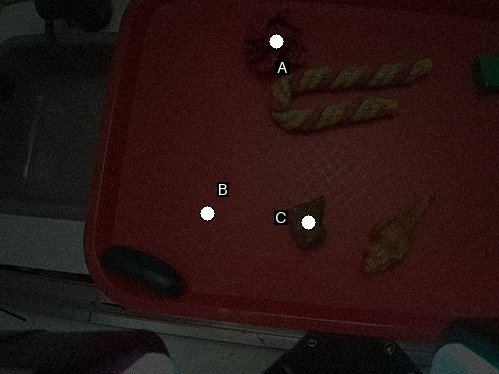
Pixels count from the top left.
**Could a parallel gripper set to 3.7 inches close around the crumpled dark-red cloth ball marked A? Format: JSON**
{"value": true}

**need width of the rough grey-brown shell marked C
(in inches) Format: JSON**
{"value_in": 1.1}

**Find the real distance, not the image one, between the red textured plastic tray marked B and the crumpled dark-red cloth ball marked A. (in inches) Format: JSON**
{"value_in": 6.0}

